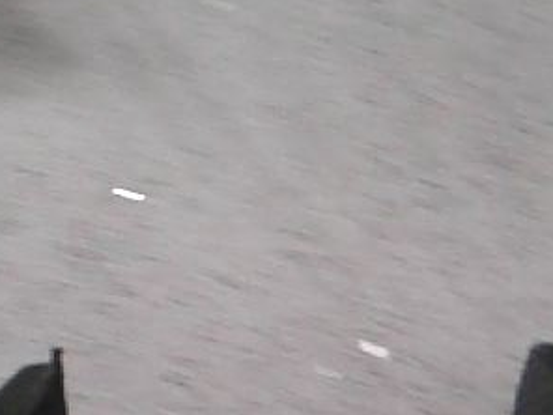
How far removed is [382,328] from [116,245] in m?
0.113

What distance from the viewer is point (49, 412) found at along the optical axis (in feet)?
0.334

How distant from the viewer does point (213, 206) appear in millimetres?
346

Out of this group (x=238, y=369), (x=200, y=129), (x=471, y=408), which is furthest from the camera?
(x=200, y=129)

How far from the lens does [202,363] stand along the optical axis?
319 millimetres

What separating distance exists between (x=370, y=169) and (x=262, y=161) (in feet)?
0.144

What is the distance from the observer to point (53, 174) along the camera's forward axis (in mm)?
382

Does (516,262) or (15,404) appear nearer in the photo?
(15,404)

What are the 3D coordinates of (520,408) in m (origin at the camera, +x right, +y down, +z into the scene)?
(0.030, 0.024, 0.112)

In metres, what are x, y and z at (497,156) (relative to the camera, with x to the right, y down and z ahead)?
(0.076, -0.018, 0.314)

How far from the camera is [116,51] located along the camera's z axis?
1.316 feet

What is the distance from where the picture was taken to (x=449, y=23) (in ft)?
1.133

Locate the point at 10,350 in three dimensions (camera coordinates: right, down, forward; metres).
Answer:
(-0.100, 0.054, 0.351)

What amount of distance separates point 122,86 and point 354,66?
103 millimetres

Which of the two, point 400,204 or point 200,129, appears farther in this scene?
point 200,129

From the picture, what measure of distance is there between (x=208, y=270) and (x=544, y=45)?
146 mm

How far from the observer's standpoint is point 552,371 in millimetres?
103

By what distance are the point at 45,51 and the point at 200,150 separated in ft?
0.345

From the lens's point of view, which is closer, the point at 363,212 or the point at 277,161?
the point at 363,212

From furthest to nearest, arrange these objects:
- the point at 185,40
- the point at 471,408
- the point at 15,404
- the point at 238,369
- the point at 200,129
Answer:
the point at 185,40 → the point at 200,129 → the point at 238,369 → the point at 471,408 → the point at 15,404

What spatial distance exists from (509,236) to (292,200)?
0.262 ft

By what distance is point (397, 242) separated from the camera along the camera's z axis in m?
0.313

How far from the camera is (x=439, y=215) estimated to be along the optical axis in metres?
0.311
